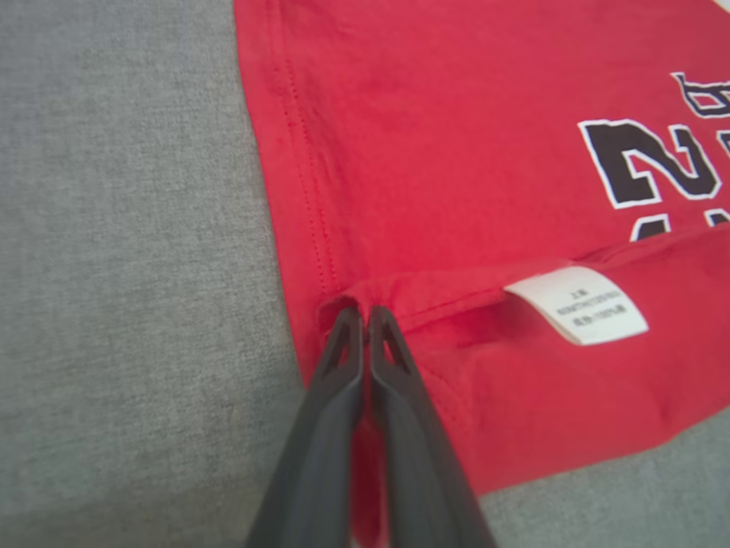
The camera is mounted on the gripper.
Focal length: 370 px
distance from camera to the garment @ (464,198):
134 millimeters
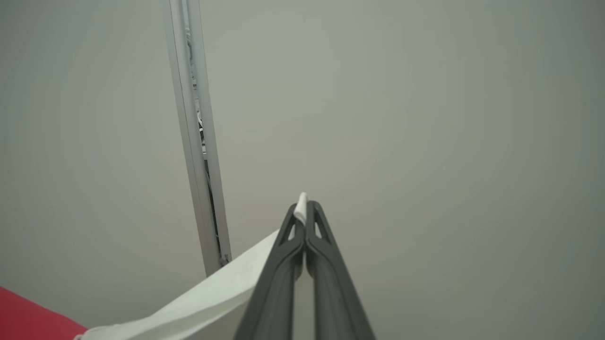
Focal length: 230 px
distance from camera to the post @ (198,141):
492 millimeters
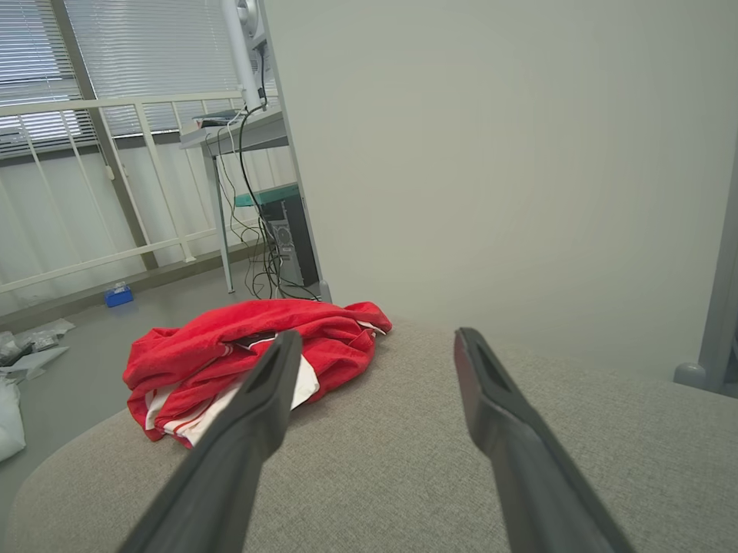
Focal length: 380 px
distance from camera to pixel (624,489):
216 millimeters
